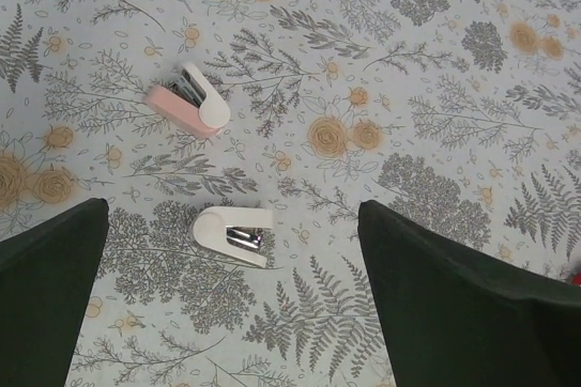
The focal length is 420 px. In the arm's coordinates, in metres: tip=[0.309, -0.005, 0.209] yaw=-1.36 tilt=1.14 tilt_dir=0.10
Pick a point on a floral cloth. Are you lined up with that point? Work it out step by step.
Floral cloth: pixel (384, 36)
Where the gripper would land if lowered straight down: (176, 237)
Error right in the picture: about 0.205 m
Error up in the picture: about 0.208 m
Picture right, in the arm's axes = (cos(yaw), sin(yaw)) = (cos(-1.36), sin(-1.36)) = (0.209, -0.978)
Picture up, in the arm's axes = (-sin(yaw), cos(yaw)) = (0.978, 0.209)
Move = error right * picture right + error up * picture up = 0.205 * (0.209, -0.978) + 0.208 * (0.978, 0.209) = (0.246, -0.157) m
New position = tip + move = (0.309, -0.005) + (0.246, -0.157) = (0.555, -0.162) m
Length of the move = sqrt(0.246^2 + (-0.157)^2) = 0.292 m
Lined up (within 0.02 m)? 0.292 >= 0.02, so no
